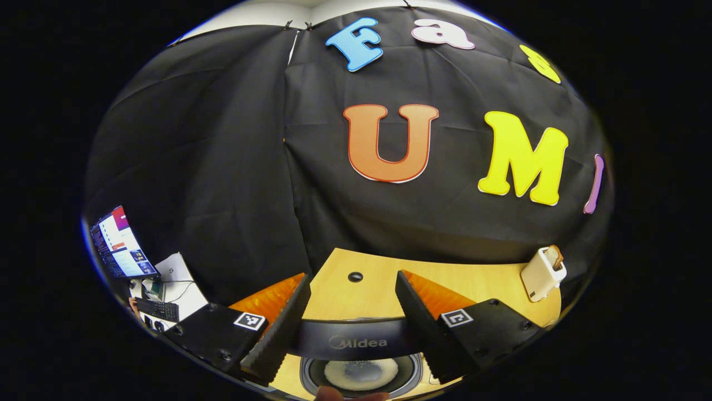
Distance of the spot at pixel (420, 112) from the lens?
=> Around 457 mm
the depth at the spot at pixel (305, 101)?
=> Around 606 mm
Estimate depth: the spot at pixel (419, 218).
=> Around 565 mm
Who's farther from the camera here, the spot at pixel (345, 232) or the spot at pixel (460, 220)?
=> The spot at pixel (345, 232)
